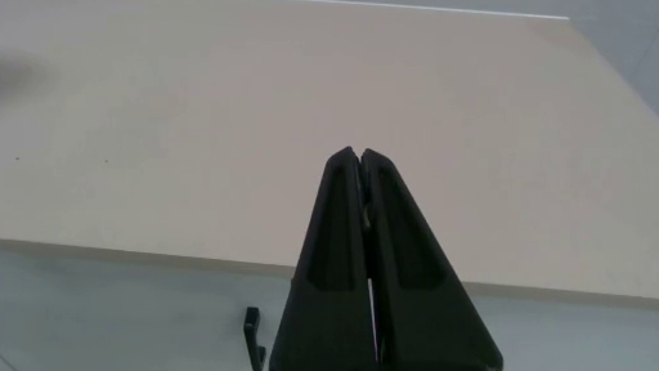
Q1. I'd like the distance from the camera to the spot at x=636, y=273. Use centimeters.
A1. 32.9

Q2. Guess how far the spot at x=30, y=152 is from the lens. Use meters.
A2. 0.378

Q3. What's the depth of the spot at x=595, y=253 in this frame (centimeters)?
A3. 33.7

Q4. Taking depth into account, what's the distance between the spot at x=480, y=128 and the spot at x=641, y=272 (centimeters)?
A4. 19.0

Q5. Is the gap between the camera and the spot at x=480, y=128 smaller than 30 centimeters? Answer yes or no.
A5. no

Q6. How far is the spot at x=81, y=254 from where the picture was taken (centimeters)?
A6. 32.6

